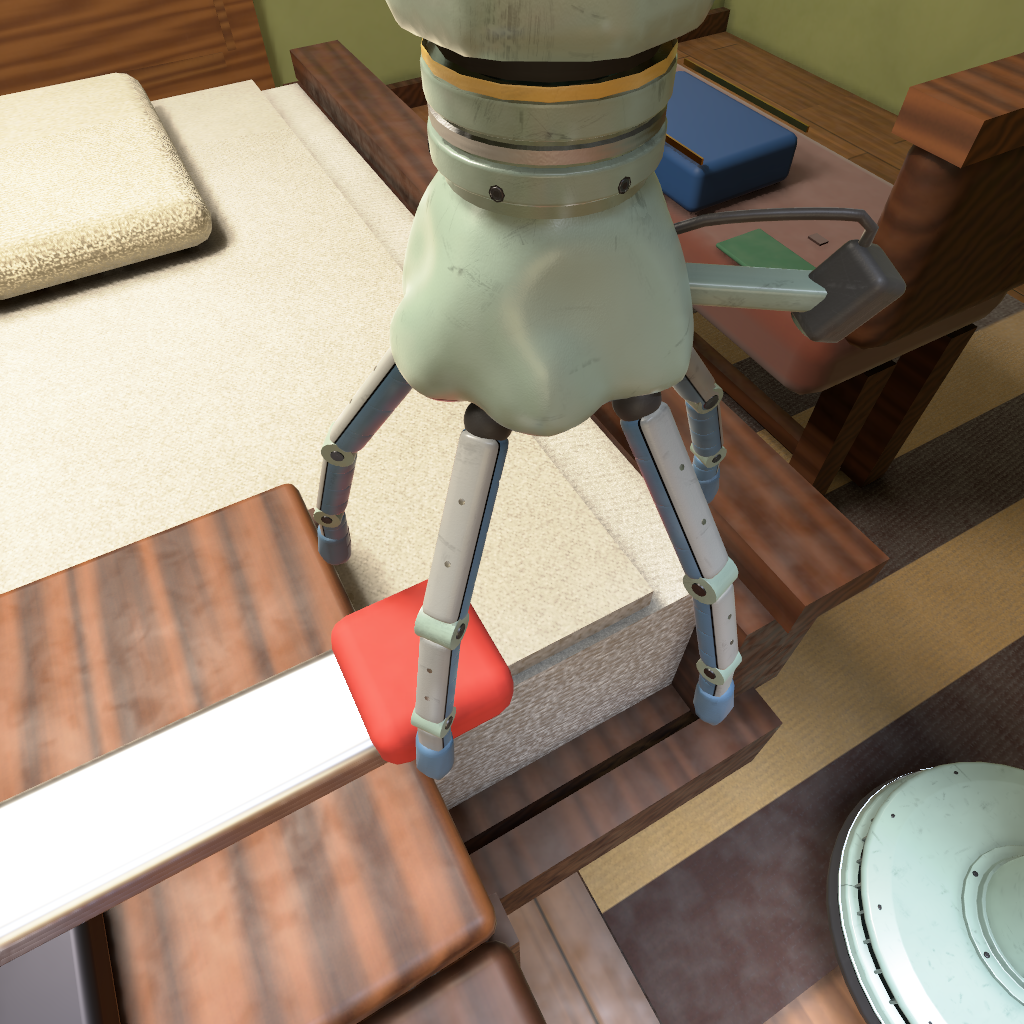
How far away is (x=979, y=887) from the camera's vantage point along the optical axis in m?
0.89

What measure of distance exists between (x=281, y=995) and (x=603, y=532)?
1.680 feet

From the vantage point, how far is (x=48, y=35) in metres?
2.19

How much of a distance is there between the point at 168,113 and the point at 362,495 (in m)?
1.17

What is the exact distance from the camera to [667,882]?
1120 millimetres

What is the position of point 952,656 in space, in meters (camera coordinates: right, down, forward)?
(0.863, 0.283, 1.353)

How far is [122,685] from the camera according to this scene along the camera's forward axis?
1.814 feet

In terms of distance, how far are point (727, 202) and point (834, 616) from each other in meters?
0.84

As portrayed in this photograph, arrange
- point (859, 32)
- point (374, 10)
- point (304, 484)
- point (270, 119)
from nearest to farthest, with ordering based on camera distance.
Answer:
point (304, 484), point (270, 119), point (374, 10), point (859, 32)

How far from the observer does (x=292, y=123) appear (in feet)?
4.88

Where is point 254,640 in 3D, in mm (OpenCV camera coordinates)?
(-215, 107, 576)

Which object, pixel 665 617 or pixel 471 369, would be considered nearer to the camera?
pixel 471 369

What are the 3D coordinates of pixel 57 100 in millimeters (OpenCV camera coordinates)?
(-849, -769, 1291)

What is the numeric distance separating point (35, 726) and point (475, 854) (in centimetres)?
51.6

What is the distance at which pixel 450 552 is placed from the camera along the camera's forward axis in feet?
0.71

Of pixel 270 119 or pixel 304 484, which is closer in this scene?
pixel 304 484

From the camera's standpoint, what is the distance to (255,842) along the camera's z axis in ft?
1.58

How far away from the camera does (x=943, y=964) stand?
84.6cm

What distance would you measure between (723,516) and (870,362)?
0.58 meters

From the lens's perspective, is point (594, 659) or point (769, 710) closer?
point (594, 659)

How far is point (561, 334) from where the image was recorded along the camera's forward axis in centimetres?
17.9

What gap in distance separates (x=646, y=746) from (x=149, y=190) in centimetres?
114.1

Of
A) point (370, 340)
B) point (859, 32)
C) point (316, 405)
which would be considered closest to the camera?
point (316, 405)
